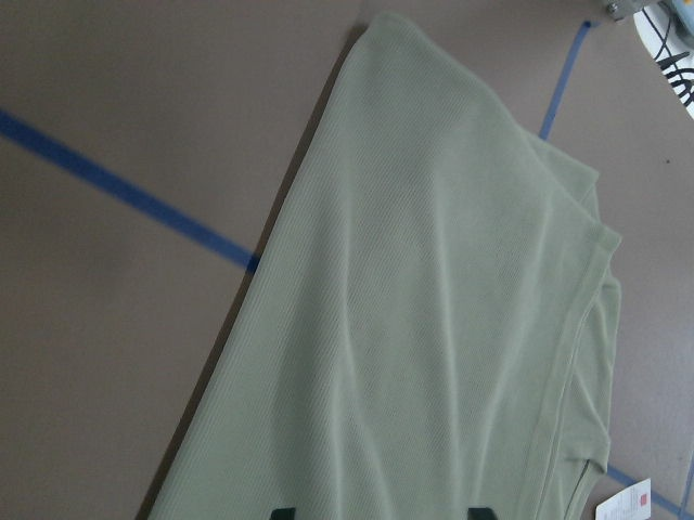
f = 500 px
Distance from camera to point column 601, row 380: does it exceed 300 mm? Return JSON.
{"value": true}

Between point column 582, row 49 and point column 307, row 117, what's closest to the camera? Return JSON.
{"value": "point column 307, row 117"}

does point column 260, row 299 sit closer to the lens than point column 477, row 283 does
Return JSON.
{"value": true}

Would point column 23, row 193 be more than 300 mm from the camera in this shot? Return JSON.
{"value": false}

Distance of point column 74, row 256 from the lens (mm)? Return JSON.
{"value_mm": 218}

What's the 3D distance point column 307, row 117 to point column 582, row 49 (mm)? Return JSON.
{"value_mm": 288}

